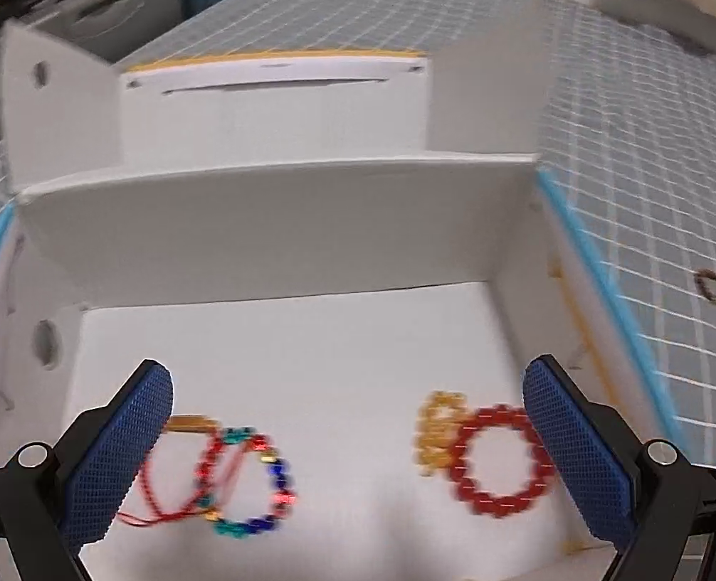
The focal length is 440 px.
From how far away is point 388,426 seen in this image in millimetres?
268

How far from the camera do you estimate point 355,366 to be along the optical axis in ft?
0.959

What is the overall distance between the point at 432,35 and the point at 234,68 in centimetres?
48.6

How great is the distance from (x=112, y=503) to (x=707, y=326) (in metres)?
0.459

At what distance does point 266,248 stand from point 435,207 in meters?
0.111

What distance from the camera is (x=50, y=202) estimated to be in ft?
0.694

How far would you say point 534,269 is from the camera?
270mm

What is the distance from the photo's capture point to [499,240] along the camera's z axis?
0.301 meters

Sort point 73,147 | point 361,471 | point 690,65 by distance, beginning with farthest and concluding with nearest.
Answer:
point 690,65 → point 73,147 → point 361,471

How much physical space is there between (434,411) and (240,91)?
14.18 inches

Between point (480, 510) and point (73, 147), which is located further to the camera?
point (73, 147)

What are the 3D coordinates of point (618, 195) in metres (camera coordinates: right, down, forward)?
(0.311, -0.105, 0.446)

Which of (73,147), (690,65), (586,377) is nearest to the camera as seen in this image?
(586,377)

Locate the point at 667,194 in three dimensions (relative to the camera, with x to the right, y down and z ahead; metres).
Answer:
(0.410, -0.115, 0.462)

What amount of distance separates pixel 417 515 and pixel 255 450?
10.4 centimetres

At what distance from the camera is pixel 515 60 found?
26.4 cm

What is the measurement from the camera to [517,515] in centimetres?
23.4

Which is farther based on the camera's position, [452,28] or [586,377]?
[452,28]

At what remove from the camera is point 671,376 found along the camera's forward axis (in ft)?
0.945

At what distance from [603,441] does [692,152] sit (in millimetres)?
750

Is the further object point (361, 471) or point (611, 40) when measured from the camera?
point (611, 40)

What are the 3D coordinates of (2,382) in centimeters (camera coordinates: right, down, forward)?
(-19.5, 5.8, 17.9)

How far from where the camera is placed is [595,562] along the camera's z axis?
0.682 feet
